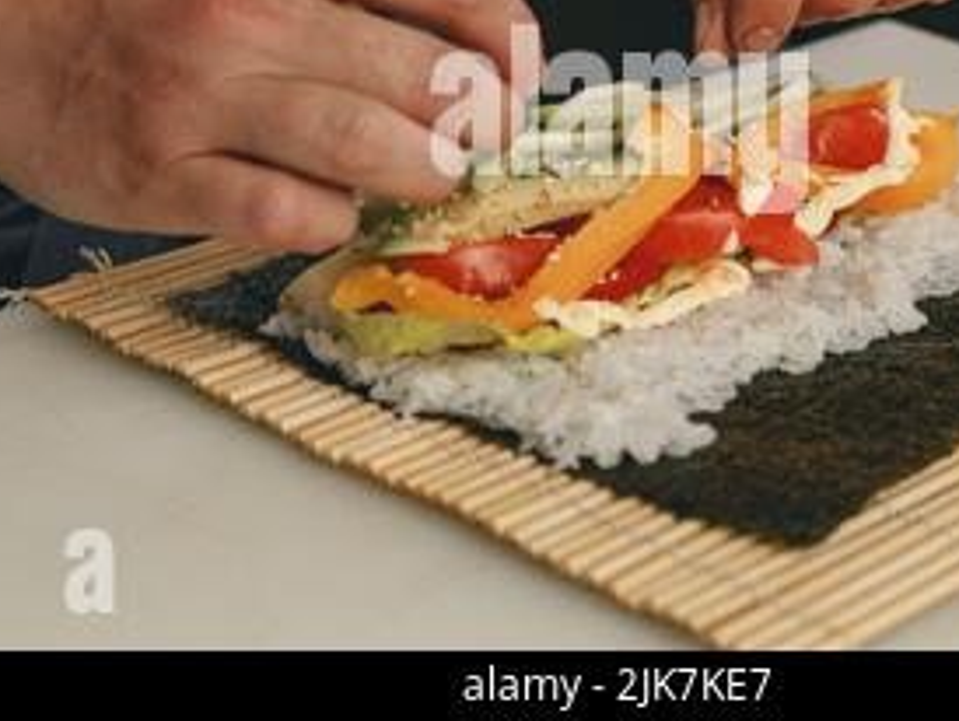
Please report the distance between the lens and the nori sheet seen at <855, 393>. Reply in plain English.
It's about 93.3 cm away.
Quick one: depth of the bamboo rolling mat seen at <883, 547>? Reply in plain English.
I'd say 86.7 cm.
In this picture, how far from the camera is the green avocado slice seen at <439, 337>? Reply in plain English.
94.9 cm, roughly.
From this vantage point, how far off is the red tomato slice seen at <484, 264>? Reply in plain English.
Maybe 95.6 cm.
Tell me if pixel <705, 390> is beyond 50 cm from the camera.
Yes.
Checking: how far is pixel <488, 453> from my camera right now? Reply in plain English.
About 91.5 cm from the camera.
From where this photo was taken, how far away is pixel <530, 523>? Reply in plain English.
87.8 cm.
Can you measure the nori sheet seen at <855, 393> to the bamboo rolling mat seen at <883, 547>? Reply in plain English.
Close to 7.4 cm.
